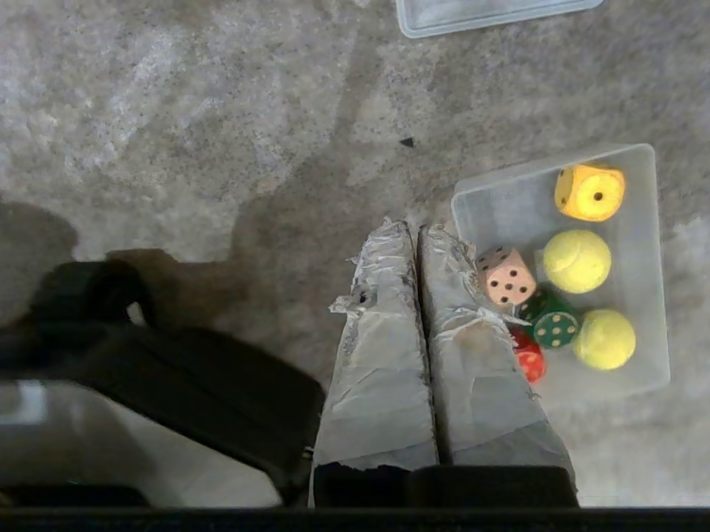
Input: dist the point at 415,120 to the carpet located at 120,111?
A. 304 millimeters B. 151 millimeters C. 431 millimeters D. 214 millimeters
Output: A
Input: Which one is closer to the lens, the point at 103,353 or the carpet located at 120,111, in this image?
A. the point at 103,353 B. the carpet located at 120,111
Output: A
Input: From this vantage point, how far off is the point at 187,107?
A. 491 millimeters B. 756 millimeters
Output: A
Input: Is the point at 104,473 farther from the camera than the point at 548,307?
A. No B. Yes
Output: A
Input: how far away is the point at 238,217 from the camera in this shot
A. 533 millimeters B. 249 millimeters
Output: A
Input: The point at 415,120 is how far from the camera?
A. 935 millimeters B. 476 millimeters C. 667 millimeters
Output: B
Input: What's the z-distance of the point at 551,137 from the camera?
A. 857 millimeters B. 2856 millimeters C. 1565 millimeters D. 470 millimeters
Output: D
